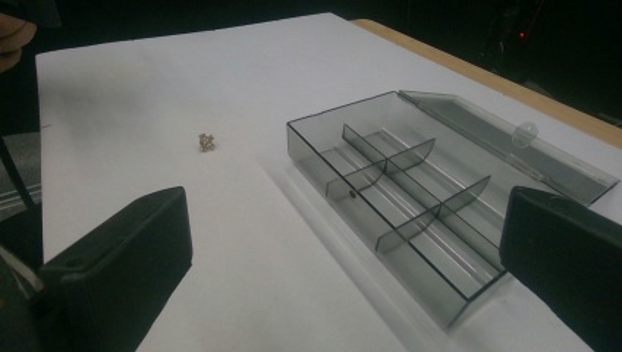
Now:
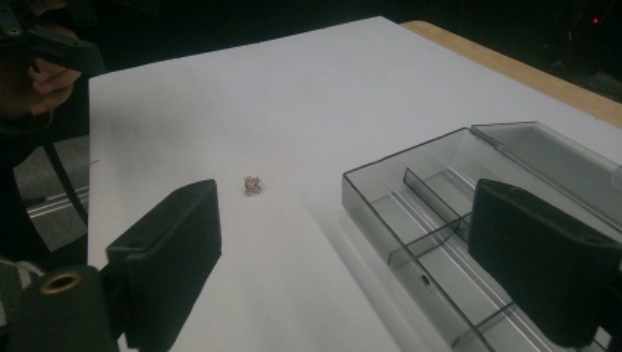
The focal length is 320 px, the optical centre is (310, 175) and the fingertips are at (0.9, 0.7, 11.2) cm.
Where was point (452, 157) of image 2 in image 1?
[385, 118]
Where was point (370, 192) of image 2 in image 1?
[313, 141]
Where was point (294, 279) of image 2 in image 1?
[244, 214]
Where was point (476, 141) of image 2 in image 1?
[402, 103]
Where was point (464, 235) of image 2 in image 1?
[394, 177]
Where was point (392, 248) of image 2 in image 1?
[329, 179]
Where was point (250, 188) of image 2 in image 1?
[204, 145]
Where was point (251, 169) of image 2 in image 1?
[205, 130]
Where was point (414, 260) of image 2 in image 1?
[345, 182]
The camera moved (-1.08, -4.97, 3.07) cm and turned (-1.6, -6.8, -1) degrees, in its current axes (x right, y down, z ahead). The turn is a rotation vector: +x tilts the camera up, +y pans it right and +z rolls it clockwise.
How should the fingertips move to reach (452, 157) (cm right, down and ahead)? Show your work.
Same point in image 1: (385, 118)
Lens distortion: small
Corrected for the turn = (385, 118) rotated by (1.6, 6.8, 1) degrees = (428, 108)
Disparity in y = 108 - 157 = -49 px
Pixels from centre = 108 - 175 = -67 px
Depth = (focal length * move down - pixels from centre * move ahead) / disparity = (320 * (-4.97) - (-67) * 3.07) / (-49) = (-1590.4 - (-205.69)) / (-49) = -1384.71 / (-49) = 28.3 cm
Right of the camera = (x - centre x) * depth / focal length = (452 - 310) * 28.3 / 320 = 12.6 cm
Down from the camera = (y - centre y) * depth / focal length = (157 - 175) * 28.3 / 320 = -1.6 cm
Offset = (right, down, depth) - fingertips = (12.6, -1.6, 28.3) - (0.9, 0.7, 11.2) = (11.7, -2.3, 17.1) cm
Would the fingertips close on that exact spot? no
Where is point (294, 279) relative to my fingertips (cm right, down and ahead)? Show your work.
Same point in image 1: (244, 214)
Lens distortion: small
Corrected for the turn = (244, 214) rotated by (1.6, 6.8, 1) degrees = (282, 204)
Disparity in y = 204 - 279 = -75 px
Pixels from centre = 204 - 175 = 29 px
Depth = (focal length * move down - pixels from centre * move ahead) / disparity = (320 * (-4.97) - 29 * 3.07) / (-75) = (-1590.4 - 89.03) / (-75) = -1679.43 / (-75) = 22.4 cm
Right of the camera = (x - centre x) * depth / focal length = (294 - 310) * 22.4 / 320 = -1.1 cm
Down from the camera = (y - centre y) * depth / focal length = (279 - 175) * 22.4 / 320 = 7.3 cm
Offset = (right, down, depth) - fingertips = (-1.1, 7.3, 22.4) - (0.9, 0.7, 11.2) = (-2.0, 6.6, 11.2) cm
Would the fingertips close on that exact spot? no
